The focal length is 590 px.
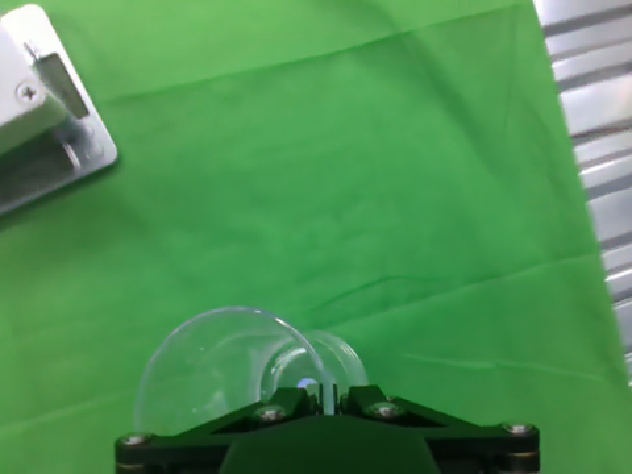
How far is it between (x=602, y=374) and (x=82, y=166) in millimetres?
379

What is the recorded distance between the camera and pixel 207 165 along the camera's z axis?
0.385m

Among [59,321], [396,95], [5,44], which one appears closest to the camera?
[5,44]

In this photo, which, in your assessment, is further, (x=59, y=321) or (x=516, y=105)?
(x=516, y=105)

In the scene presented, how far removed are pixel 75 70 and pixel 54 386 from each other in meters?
0.194

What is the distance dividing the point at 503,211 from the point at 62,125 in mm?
286

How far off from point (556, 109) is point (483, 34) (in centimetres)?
7.3

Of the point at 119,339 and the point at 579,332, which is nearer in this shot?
the point at 119,339

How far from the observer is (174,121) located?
38.2 centimetres

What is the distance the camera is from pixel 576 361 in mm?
421

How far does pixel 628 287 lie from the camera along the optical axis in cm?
43.2

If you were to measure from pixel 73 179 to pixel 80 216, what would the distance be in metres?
0.023

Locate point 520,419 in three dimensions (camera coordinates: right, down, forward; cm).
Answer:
(14.4, 12.8, 41.6)

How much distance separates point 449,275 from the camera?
40.8cm

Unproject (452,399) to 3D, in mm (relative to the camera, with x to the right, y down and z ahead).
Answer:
(93, 111, 406)

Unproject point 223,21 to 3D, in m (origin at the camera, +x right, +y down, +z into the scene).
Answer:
(-0.060, -0.139, 0.387)

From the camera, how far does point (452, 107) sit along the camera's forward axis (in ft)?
1.332

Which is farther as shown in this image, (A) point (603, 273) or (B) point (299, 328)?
(A) point (603, 273)

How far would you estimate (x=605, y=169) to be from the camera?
429mm

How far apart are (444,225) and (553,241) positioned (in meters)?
0.081

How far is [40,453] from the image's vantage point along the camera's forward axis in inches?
14.47

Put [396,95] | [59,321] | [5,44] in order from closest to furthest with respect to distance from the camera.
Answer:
[5,44] → [59,321] → [396,95]

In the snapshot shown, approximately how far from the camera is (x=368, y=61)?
39.9 cm
